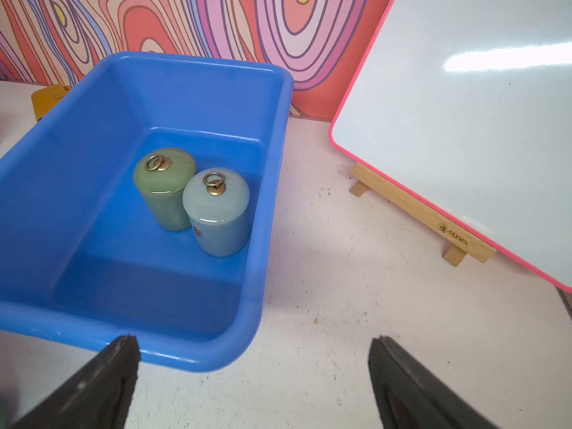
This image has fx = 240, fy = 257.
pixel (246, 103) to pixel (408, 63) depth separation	9.2 cm.
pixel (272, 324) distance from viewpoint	29.5 cm.
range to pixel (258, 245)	21.5 cm.
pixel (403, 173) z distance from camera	35.8 cm.
